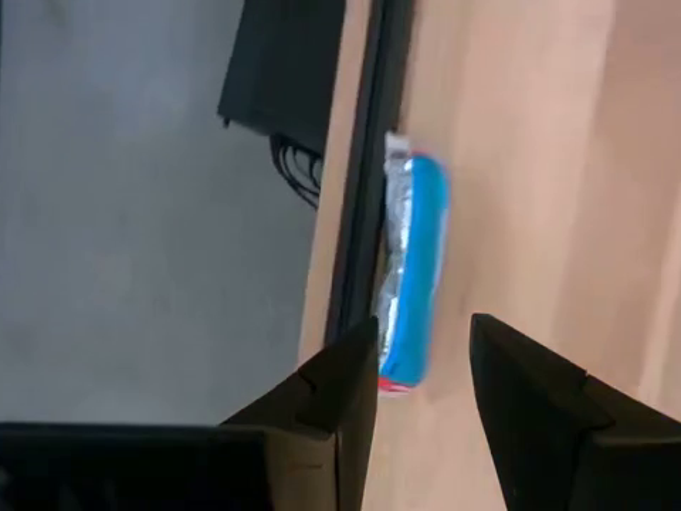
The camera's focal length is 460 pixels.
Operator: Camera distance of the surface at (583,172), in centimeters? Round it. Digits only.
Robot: 22
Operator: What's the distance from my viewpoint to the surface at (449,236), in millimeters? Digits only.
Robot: 239
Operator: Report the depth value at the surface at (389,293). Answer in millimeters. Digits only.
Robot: 217
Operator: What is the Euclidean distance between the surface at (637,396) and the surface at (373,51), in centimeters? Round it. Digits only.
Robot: 22
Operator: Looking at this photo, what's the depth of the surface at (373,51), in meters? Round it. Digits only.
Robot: 0.23
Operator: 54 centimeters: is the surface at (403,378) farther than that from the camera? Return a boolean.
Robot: false
